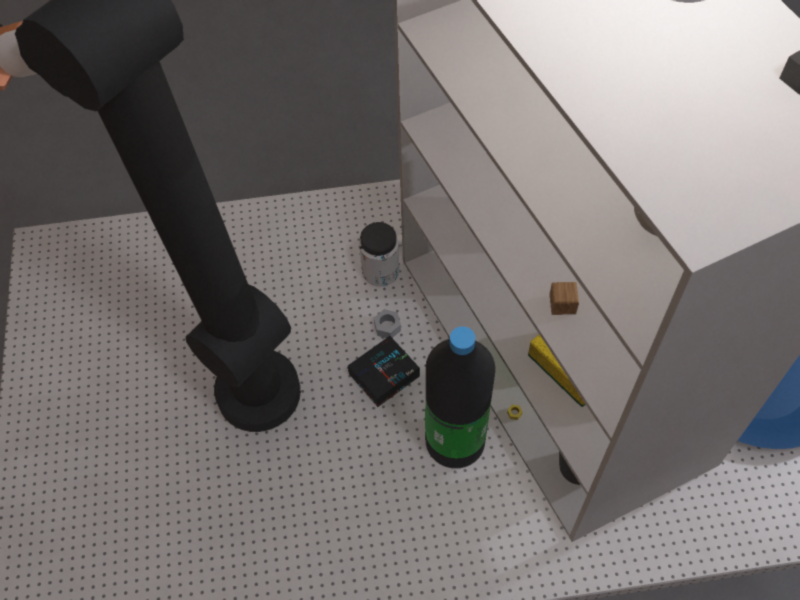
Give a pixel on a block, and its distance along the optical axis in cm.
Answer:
(564, 298), 107.0 cm

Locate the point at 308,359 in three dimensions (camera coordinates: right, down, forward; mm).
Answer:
(-141, 92, 1460)

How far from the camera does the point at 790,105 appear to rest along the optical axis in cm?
80.3

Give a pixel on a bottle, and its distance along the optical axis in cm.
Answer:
[458, 399], 116.4 cm

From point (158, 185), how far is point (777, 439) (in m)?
0.934

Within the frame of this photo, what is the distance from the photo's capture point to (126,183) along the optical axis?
268.2cm

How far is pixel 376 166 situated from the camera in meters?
2.694

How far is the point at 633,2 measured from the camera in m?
0.873

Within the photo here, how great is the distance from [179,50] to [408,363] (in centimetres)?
189.9

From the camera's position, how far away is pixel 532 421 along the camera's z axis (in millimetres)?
1389

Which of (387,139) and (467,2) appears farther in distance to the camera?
(387,139)

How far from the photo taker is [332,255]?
156.0 centimetres

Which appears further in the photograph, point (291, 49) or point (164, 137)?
point (291, 49)

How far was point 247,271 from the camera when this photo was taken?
1547 millimetres

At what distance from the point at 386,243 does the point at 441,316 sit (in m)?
0.147

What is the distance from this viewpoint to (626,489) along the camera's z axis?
1201 mm

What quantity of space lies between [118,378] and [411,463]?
0.471 m

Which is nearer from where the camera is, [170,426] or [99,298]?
[170,426]

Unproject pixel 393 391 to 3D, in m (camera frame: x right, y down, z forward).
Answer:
(-0.010, 0.137, 1.411)
